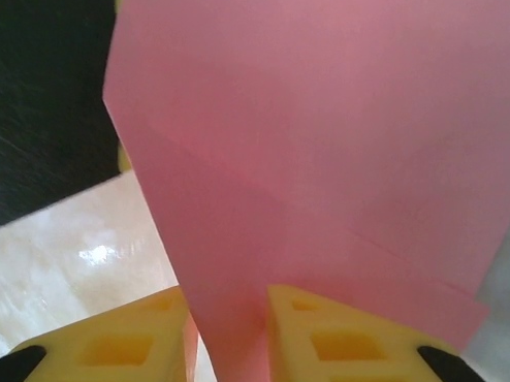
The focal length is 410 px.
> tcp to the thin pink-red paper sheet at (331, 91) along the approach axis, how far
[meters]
0.026 meters
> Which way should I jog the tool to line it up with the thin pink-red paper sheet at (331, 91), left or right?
Right
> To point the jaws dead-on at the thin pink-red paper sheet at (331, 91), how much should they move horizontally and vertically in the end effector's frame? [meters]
Right 0.024 meters, up 0.042 meters
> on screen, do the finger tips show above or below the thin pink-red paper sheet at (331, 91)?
Below
